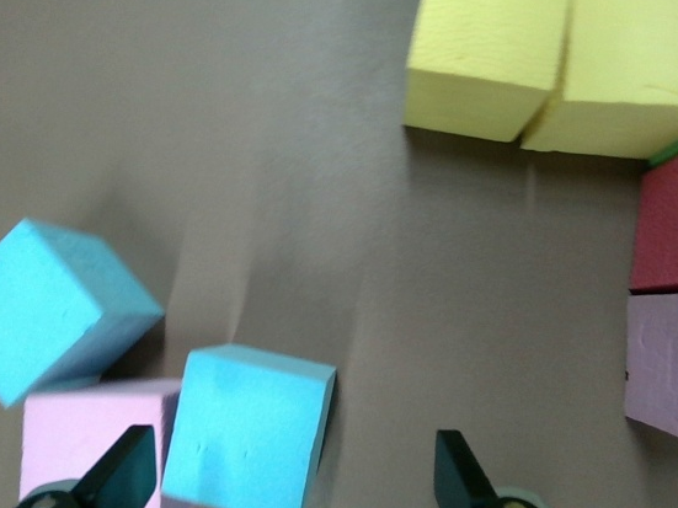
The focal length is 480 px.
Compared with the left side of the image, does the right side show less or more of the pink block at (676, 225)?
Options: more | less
more
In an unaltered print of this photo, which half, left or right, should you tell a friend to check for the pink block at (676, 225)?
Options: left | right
right
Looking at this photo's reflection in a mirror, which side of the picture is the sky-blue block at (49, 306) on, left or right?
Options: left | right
right
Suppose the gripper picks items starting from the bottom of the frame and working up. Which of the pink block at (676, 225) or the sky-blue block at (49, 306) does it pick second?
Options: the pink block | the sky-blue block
the pink block
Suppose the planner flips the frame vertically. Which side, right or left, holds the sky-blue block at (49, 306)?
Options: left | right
left
